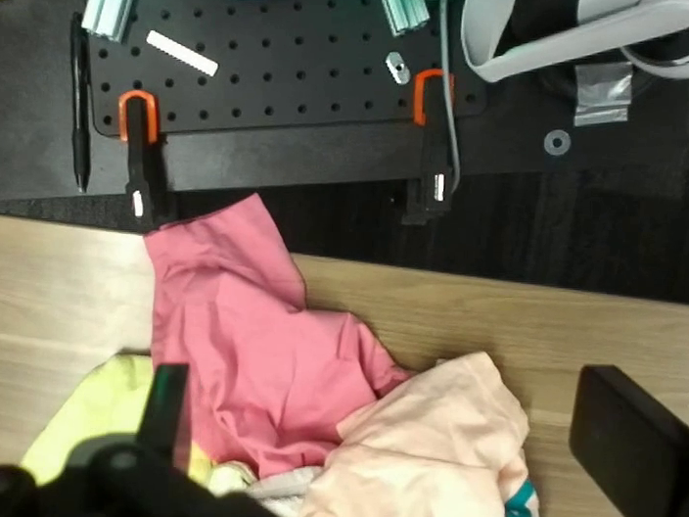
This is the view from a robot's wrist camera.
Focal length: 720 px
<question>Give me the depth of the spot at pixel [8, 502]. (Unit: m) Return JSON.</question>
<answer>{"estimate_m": 0.096}</answer>
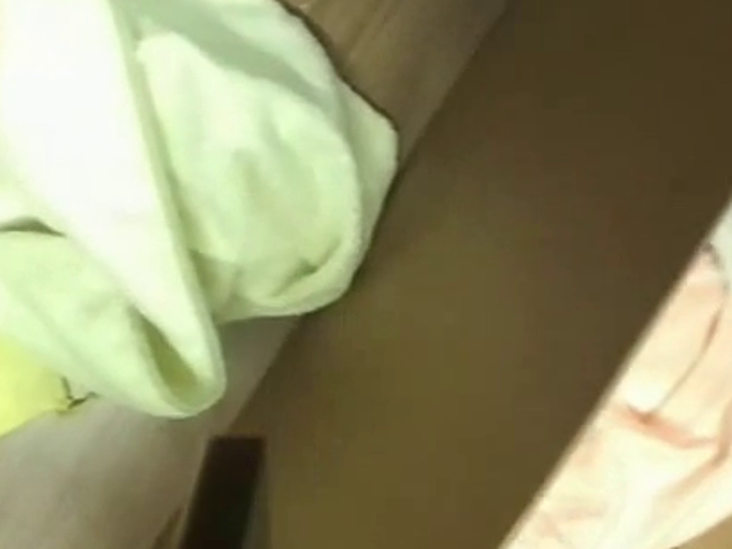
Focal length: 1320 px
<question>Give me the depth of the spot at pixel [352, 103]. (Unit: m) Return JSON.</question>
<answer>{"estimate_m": 0.544}</answer>
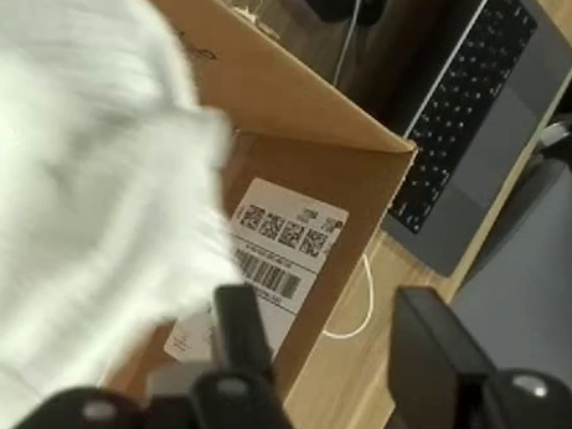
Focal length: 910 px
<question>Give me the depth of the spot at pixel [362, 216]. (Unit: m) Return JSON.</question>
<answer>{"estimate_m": 0.635}</answer>
